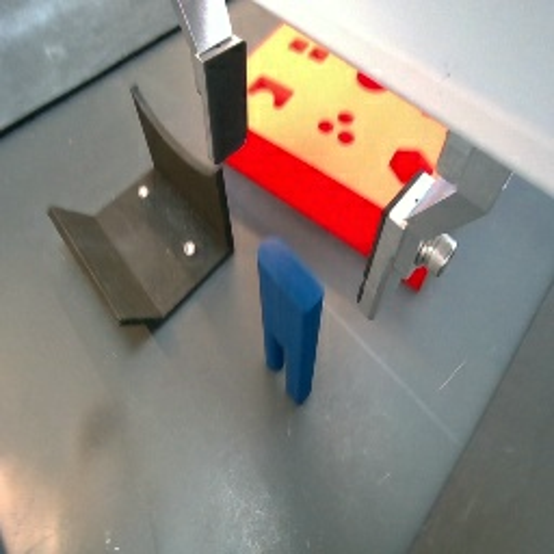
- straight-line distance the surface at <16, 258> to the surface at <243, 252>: 21.3 centimeters.
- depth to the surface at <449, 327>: 26.5 centimeters.
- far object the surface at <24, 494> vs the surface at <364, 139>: The surface at <364, 139>.
